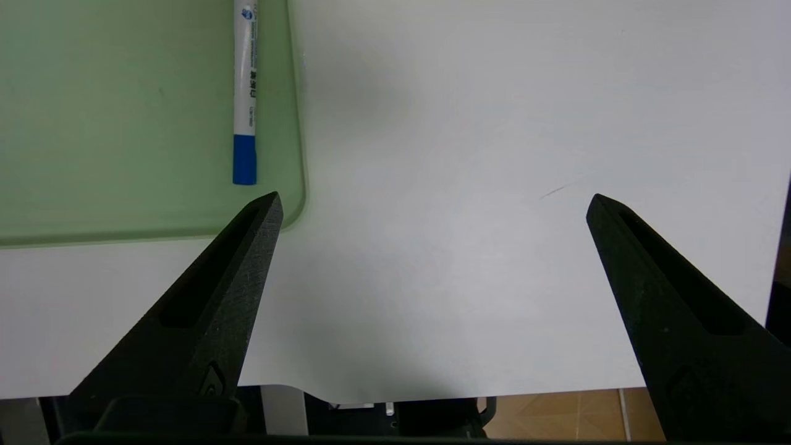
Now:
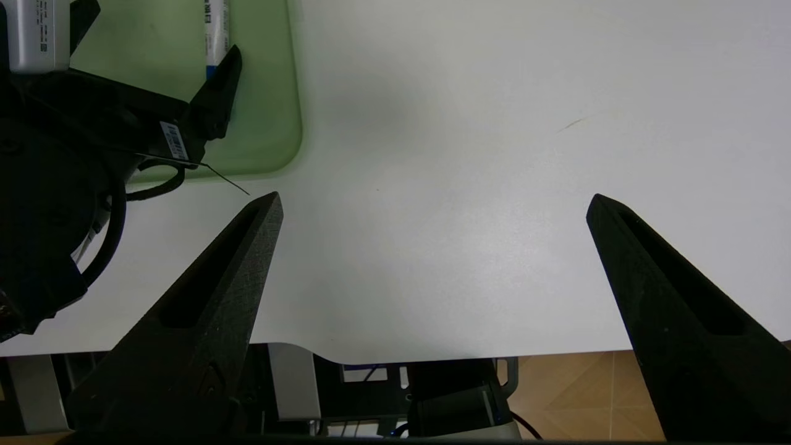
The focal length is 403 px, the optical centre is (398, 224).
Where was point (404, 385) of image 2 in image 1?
[390, 414]
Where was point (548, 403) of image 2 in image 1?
[520, 411]
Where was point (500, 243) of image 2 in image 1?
[486, 296]
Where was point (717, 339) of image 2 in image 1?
on the gripper
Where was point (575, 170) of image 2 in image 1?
[555, 232]
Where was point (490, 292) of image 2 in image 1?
[475, 339]
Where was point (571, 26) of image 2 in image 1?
[554, 105]
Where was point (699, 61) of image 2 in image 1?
[664, 140]
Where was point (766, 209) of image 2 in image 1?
[718, 268]
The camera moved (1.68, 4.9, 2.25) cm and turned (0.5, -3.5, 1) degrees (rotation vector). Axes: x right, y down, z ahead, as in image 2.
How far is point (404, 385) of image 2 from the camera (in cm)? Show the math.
In image 1: (390, 414)
Lens distortion: small
Corrected for the turn = (390, 414) rotated by (-0.5, 3.5, -1) degrees = (418, 418)
Shift in y = 418 - 385 = 33 px
Pixels from centre = 418 - 224 = 194 px
Depth = (focal length * move down - pixels from centre * move ahead) / shift = (403 * 4.9 - 194 * 2.25) / 33 = (1974.7 - 436.5) / 33 = 1538.2 / 33 = 46.6 cm
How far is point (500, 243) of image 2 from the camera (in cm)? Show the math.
In image 1: (486, 296)
Lens distortion: small
Corrected for the turn = (486, 296) rotated by (-0.5, 3.5, -1) degrees = (514, 299)
Shift in y = 299 - 243 = 56 px
Pixels from centre = 299 - 224 = 75 px
Depth = (focal length * move down - pixels from centre * move ahead) / shift = (403 * 4.9 - 75 * 2.25) / 56 = (1974.7 - 168.75) / 56 = 1805.95 / 56 = 32.2 cm
